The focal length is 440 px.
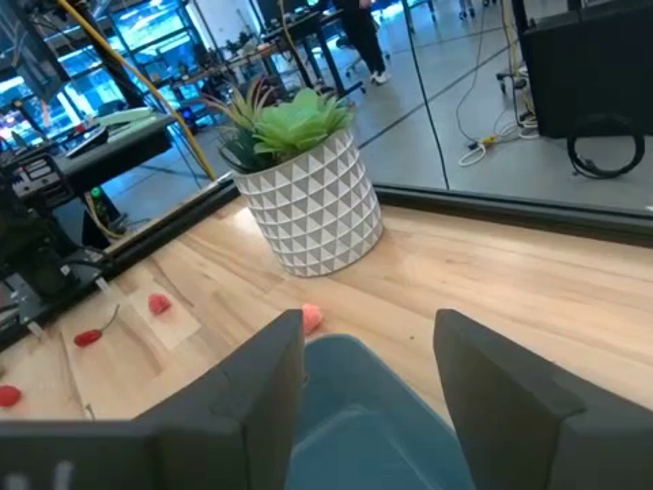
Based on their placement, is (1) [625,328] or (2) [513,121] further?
(2) [513,121]

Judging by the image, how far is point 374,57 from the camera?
164.51 inches

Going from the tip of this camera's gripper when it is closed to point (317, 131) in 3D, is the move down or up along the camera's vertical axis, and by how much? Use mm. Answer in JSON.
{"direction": "up", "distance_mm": 122}

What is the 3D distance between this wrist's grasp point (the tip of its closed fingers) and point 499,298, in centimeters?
25.4

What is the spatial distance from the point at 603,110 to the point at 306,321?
2.153m

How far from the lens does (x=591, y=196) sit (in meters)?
1.722

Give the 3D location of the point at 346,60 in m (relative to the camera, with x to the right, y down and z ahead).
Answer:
(0.195, -1.805, 4.325)

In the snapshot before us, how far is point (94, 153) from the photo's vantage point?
3.251 ft

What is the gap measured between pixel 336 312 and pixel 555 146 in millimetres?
2164

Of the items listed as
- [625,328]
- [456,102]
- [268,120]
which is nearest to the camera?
[625,328]

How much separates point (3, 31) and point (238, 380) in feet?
3.755

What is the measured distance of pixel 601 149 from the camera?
1.964m

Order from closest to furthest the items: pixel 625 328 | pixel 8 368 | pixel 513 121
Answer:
pixel 625 328 < pixel 8 368 < pixel 513 121

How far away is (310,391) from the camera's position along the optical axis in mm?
287

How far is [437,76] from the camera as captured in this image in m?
3.785

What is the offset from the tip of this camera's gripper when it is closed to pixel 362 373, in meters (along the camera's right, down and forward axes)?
(0.010, 0.060, 0.162)

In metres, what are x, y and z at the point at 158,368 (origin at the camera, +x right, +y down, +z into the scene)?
(-0.166, 0.122, 0.436)

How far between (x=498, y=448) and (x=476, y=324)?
27mm

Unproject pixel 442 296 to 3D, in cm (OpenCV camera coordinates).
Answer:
(9.5, 4.2, 35.9)

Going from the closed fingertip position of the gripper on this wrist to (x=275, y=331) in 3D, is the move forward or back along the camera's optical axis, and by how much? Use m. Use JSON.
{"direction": "back", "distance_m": 0.018}

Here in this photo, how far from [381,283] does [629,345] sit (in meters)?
0.199

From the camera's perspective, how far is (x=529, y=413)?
6.5 centimetres

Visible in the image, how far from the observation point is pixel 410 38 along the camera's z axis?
434.4 centimetres

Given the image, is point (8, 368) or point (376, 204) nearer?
point (376, 204)

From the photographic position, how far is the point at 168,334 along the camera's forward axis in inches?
19.15

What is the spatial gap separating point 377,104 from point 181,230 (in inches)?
132.06

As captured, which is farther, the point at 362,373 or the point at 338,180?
the point at 338,180
